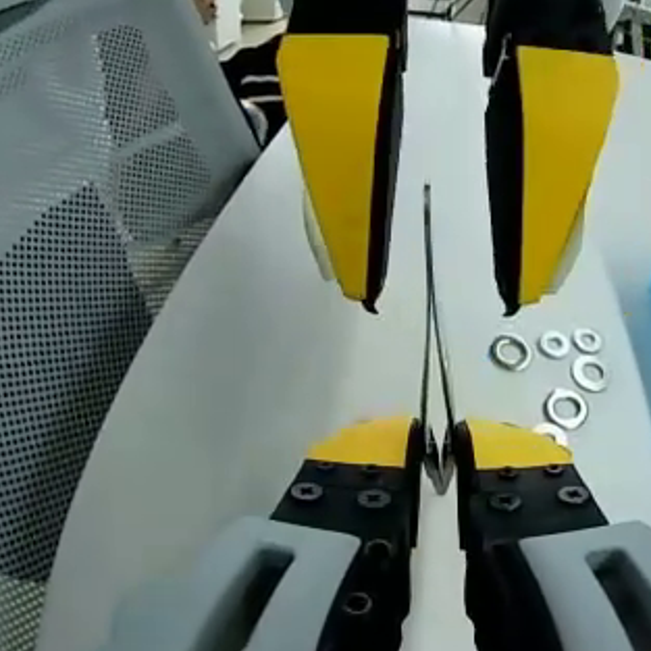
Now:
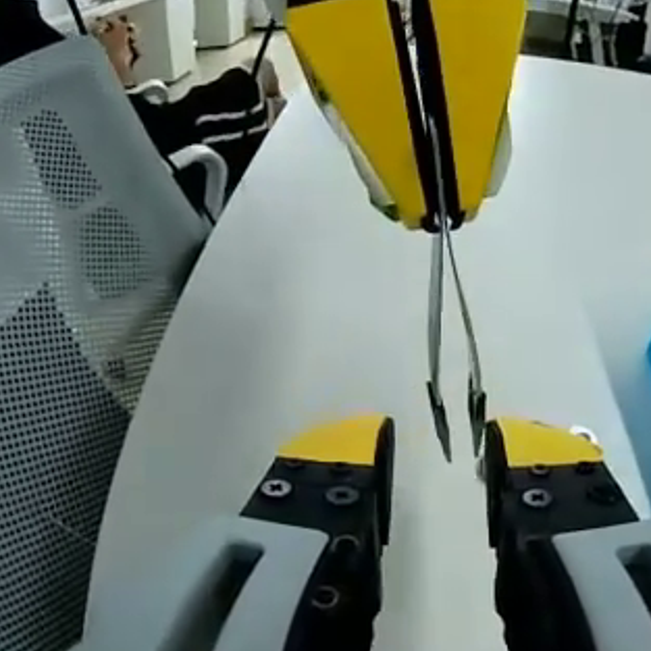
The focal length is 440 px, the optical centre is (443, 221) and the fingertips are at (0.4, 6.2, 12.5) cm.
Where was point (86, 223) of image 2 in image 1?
[151, 132]
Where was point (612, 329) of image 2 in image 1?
[621, 254]
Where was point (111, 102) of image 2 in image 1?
[186, 29]
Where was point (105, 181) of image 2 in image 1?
[175, 95]
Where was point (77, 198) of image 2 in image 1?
[143, 108]
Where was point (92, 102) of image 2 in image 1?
[168, 26]
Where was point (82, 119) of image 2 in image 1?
[156, 39]
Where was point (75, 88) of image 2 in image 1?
[154, 11]
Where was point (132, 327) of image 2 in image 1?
[176, 235]
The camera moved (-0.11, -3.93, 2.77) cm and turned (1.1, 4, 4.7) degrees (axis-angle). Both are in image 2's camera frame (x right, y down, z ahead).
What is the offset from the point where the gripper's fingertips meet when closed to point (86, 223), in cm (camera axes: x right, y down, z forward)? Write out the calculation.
In image 1: (151, 132)
Lens distortion: too large to triangulate
Estimated depth ≈ 18.7 cm
Right of the camera ≈ -20.1 cm
Down from the camera ≈ 0.1 cm
From the fingertips = (right, down, depth) - fingertips = (-20.1, 0.1, 18.7) - (0.4, 6.2, 12.5) = (-20.5, -6.1, 6.2) cm
Would closing now pinch that exact spot? no
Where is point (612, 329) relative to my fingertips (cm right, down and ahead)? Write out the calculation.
In image 1: (621, 254)
Lens distortion: too large to triangulate
Estimated depth ≈ 22.8 cm
Right of the camera ≈ 9.4 cm
Down from the camera ≈ 6.1 cm
From the fingertips = (right, down, depth) - fingertips = (9.4, 6.1, 22.8) - (0.4, 6.2, 12.5) = (9.0, -0.1, 10.3) cm
Would closing now pinch that exact spot? no
